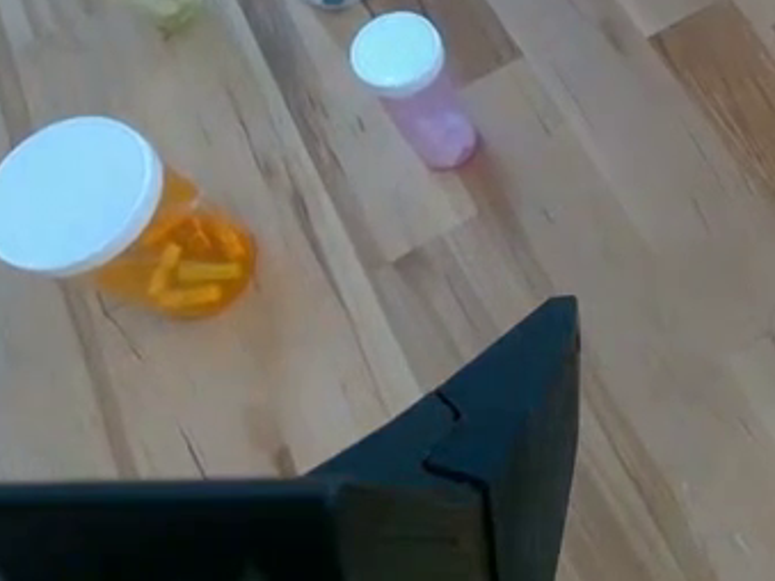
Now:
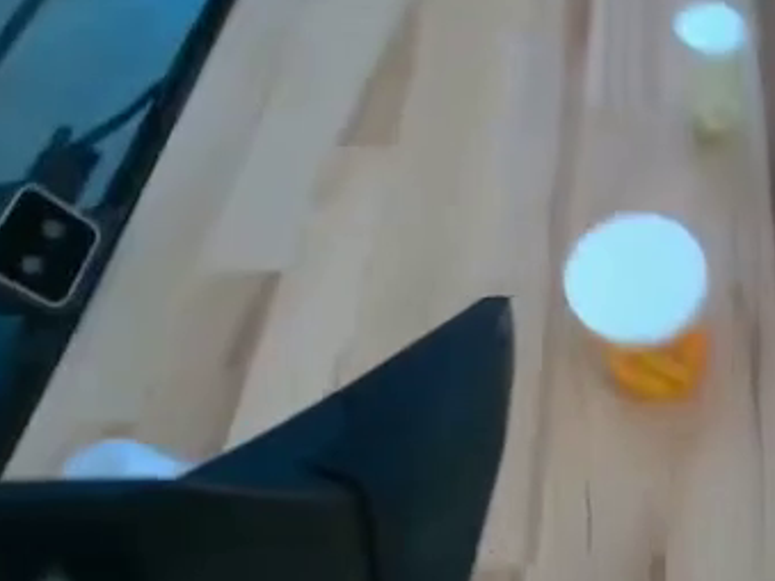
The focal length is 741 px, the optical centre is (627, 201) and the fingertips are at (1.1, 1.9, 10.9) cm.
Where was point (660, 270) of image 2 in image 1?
[96, 174]
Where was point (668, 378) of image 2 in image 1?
[217, 281]
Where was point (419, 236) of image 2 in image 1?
out of view
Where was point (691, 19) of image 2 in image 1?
out of view
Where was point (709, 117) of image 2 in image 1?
[159, 3]
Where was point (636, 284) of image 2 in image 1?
[75, 200]
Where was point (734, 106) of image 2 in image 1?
out of view
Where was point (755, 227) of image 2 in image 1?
[261, 98]
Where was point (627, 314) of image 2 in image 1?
[76, 237]
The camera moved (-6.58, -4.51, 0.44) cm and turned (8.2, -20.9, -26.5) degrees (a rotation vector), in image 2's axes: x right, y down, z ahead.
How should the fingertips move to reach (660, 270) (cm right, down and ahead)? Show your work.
In image 1: (96, 174)
Lens distortion: small
With the camera's turn undone = (96, 174) rotated by (-8.2, 20.9, 26.5) degrees = (461, 133)
Shift in x = 461 - 660 = -199 px
Pixels from centre = 461 - 627 = -166 px
Depth = (focal length * move right - pixels from centre * move ahead) / shift = (741 * (-6.58) - (-166) * 0.44) / (-199) = (-4875.78 - (-73.04)) / (-199) = -4802.74 / (-199) = 24.1 cm
Right of the camera = (x - centre x) * depth / focal length = (660 - 627) * 24.1 / 741 = 1.1 cm
Down from the camera = (y - centre y) * depth / focal length = (270 - 201) * 24.1 / 741 = 2.2 cm
Offset = (right, down, depth) - fingertips = (1.1, 2.2, 24.1) - (1.1, 1.9, 10.9) = (0.0, 0.3, 13.2) cm
Between the fingers? no
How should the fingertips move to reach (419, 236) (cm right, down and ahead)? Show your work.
In image 1: out of view, so can't triangulate
Depth ~ 33.7 cm
Right of the camera = (x - centre x) * depth / focal length = (419 - 627) * 33.7 / 741 = -9.5 cm
Down from the camera = (y - centre y) * depth / focal length = (236 - 201) * 33.7 / 741 = 1.6 cm
Offset = (right, down, depth) - fingertips = (-9.5, 1.6, 33.7) - (1.1, 1.9, 10.9) = (-10.6, -0.3, 22.8) cm
Between the fingers? no
